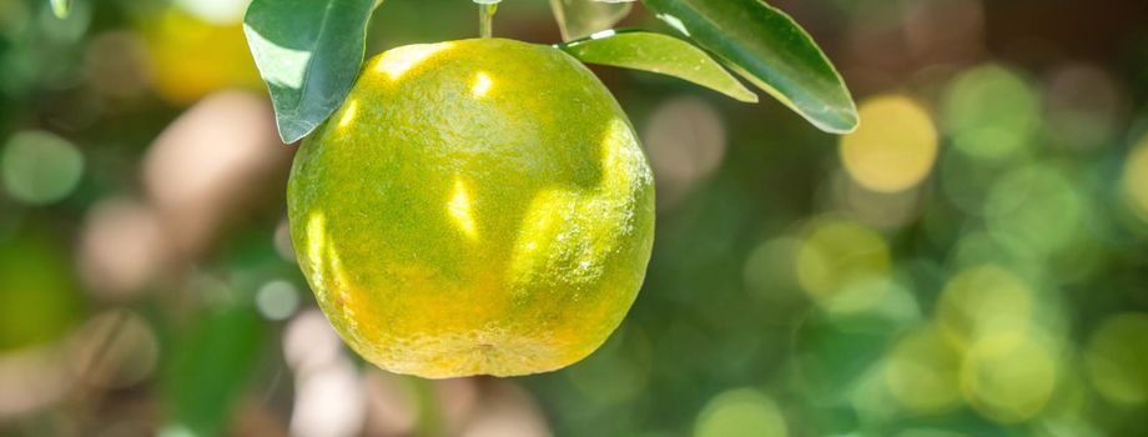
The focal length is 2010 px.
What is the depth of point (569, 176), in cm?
36.1
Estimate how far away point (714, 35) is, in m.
0.385
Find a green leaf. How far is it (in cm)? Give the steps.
Position in the image: (659, 59)
Opposite edges: (559, 46), (756, 96)
Apparent size = √((756 − 559)² + (96 − 46)²) = 203 px
Real size ≈ 3.9 cm
Distance = focal length × real size / apparent size = 2010 × 3.9 / 203 = 38.6 cm
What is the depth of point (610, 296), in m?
0.368
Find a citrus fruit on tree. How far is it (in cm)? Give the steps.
Position in the image: (474, 211)
Opposite edges: (292, 224), (651, 199)
Apparent size = √((651 − 292)² + (224 − 199)²) = 360 px
Real size ≈ 6.4 cm
Distance = focal length × real size / apparent size = 2010 × 6.4 / 360 = 35.7 cm
